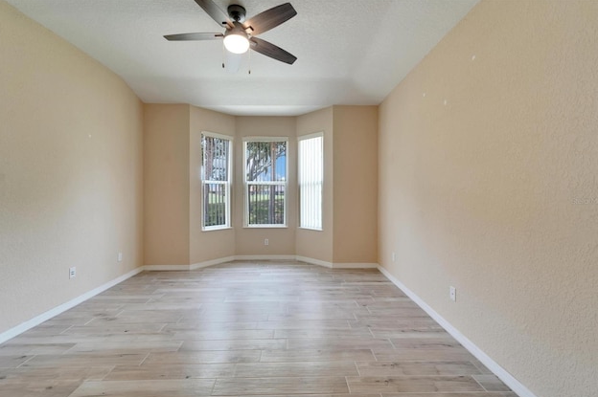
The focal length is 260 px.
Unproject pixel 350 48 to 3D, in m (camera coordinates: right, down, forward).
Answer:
(0.56, -1.64, 2.81)

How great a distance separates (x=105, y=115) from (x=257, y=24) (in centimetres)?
252

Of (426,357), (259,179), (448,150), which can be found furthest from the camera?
(259,179)

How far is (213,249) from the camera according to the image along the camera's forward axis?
4.53m

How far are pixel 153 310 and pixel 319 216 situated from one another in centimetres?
281

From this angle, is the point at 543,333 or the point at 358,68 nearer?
the point at 543,333

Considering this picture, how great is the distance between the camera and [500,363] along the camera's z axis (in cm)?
170

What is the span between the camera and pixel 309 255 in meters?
4.67

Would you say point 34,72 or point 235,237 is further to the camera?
point 235,237

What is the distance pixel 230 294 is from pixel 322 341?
1466 millimetres

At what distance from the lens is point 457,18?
2162mm

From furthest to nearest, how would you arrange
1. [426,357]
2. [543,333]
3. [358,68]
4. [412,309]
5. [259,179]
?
1. [259,179]
2. [358,68]
3. [412,309]
4. [426,357]
5. [543,333]

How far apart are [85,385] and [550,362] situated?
2.76 metres

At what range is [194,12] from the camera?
2.30 metres

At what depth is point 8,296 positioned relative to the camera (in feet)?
6.99

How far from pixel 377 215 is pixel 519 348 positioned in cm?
277

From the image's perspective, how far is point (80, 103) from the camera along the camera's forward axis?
2893 millimetres

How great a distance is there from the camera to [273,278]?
3.70 meters

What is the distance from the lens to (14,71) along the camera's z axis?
2.19m

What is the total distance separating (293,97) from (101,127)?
2606 millimetres

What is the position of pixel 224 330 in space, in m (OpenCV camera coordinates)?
(-0.67, 1.18, 2.28)

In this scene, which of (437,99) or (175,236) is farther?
(175,236)

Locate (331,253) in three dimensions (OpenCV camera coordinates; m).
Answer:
(0.54, 0.92, 4.30)
